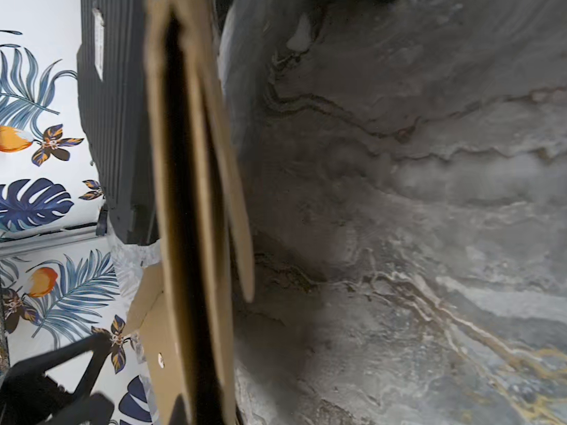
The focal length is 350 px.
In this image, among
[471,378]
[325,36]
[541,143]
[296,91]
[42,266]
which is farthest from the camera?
[42,266]

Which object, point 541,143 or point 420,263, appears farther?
point 420,263

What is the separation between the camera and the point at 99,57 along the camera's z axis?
359mm

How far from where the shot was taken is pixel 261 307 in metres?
0.307

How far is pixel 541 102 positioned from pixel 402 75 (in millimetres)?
55

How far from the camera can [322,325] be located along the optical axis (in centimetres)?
24.9

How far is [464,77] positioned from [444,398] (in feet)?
0.451

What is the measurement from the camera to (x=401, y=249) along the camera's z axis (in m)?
0.196

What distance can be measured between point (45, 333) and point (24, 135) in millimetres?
479

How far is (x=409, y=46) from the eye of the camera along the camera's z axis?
179mm

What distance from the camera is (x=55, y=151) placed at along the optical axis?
25.79 inches

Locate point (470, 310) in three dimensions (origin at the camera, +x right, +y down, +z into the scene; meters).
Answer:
(0.077, 0.040, 0.175)

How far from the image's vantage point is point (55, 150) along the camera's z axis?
0.655m

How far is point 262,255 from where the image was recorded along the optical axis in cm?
29.4

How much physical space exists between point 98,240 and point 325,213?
0.918m

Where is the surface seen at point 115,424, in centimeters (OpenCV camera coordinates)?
(-40.4, 48.1, 76.2)

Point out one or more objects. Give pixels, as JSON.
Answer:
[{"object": "file bag", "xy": [173, 213]}]

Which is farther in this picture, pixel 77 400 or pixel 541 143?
pixel 77 400
